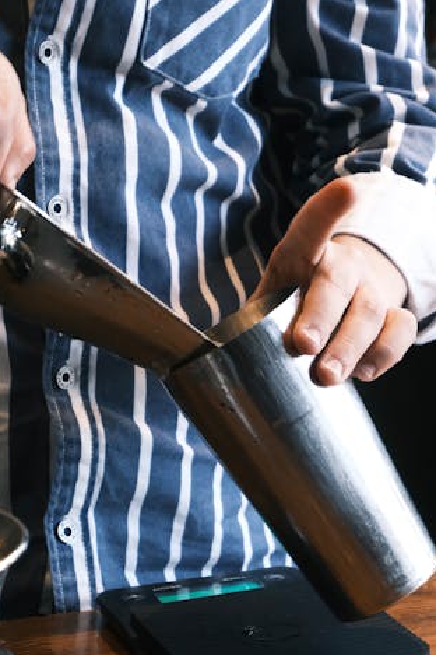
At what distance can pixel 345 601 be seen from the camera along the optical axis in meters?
0.89

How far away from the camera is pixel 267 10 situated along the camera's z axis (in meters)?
1.33

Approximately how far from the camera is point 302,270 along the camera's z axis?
1.07 m

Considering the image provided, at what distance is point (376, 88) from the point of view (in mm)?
1342

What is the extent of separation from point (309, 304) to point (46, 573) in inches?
15.9

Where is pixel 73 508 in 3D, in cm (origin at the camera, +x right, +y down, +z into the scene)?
(-12, 15, 123)

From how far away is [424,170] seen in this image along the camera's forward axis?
1276 mm

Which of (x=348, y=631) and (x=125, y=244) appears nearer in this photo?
(x=348, y=631)

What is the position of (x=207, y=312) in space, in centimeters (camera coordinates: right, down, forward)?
(-1, -1, 128)

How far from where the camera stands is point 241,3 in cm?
128

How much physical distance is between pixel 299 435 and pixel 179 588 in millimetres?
278

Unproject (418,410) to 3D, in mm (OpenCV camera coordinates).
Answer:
(343, 142, 2601)

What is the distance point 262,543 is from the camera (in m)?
1.34

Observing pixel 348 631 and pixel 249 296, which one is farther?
pixel 249 296

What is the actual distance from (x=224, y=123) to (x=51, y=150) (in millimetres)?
192

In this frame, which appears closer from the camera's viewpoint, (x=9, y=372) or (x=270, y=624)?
(x=270, y=624)

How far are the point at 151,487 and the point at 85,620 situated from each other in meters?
0.20

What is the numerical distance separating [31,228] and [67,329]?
0.22 ft

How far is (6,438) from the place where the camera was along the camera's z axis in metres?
1.24

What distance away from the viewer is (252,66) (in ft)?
4.36

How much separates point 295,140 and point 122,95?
24cm
